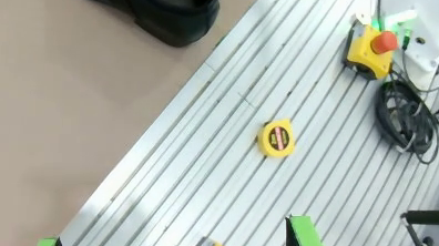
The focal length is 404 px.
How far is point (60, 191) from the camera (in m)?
0.429
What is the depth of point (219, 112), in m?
0.640
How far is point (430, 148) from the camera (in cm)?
74.3
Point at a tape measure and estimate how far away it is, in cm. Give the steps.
Pixel: (276, 139)
Edge pixels: (271, 120), (279, 158)
Span in pixels = sqrt((279 - 271)**2 + (158 - 120)**2) = 39 px
True span ~ 6.1 cm
Distance = focal length * true span / span in pixels = 404 * 6.1 / 39 = 63.2 cm
